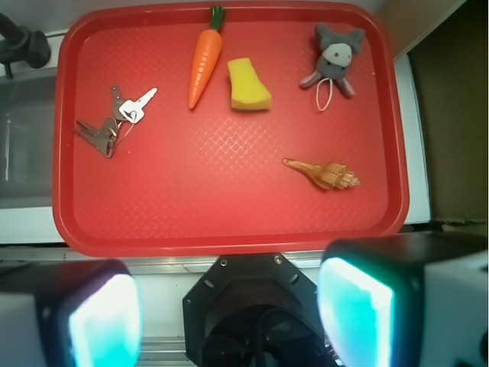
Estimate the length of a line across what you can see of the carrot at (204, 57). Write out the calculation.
True size: about 2.7 cm
Edges: (194, 55), (217, 60)
Size in pixels = sqrt((217 - 194)^2 + (60 - 55)^2) = 24 px
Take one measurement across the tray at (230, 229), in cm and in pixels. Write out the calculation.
True size: about 41.2 cm
Edges: (54, 133), (399, 122)
Size in pixels = sqrt((399 - 54)^2 + (133 - 122)^2) = 345 px
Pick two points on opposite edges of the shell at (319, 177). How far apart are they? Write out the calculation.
True size: about 2.8 cm
Edges: (319, 188), (321, 164)
Size in pixels = sqrt((321 - 319)^2 + (188 - 164)^2) = 24 px
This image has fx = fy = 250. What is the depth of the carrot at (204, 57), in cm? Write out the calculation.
Depth = focal length * true size / size in pixels = 250 * 2.7 / 24 = 28.1 cm
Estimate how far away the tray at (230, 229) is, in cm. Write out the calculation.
Depth = focal length * true size / size in pixels = 250 * 41.2 / 345 = 29.9 cm
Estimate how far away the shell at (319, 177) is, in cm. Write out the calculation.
Depth = focal length * true size / size in pixels = 250 * 2.8 / 24 = 29.2 cm
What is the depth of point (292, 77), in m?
0.304
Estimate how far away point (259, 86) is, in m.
0.278
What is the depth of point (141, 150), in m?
0.299
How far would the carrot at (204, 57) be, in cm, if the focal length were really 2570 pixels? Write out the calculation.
Depth = focal length * true size / size in pixels = 2570 * 2.7 / 24 = 289.1 cm
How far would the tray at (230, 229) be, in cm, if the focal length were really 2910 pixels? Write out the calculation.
Depth = focal length * true size / size in pixels = 2910 * 41.2 / 345 = 347.5 cm
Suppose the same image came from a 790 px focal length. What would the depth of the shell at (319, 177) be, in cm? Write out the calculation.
Depth = focal length * true size / size in pixels = 790 * 2.8 / 24 = 92.2 cm
